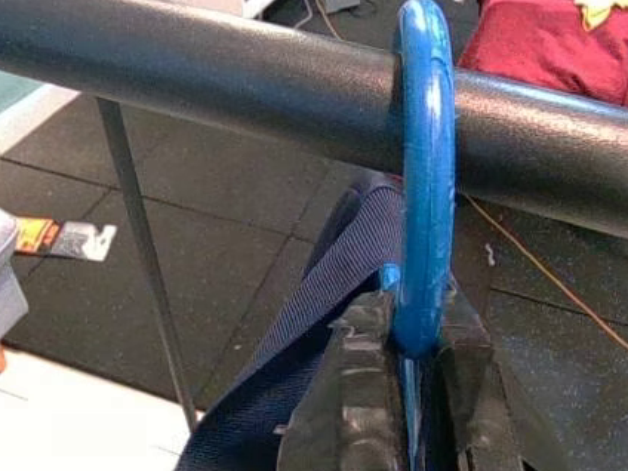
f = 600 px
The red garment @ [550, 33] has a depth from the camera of 113.1cm.
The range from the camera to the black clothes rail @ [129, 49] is 11.3cm.
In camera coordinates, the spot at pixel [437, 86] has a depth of 8.0cm.
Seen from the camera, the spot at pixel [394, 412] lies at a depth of 7.2cm.
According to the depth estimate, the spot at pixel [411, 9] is 9.1cm from the camera.
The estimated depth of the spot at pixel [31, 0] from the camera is 11.7cm.
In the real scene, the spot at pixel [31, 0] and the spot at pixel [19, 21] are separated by 0.5cm, point to point.
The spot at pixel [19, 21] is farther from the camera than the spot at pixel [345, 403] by 4.5cm.
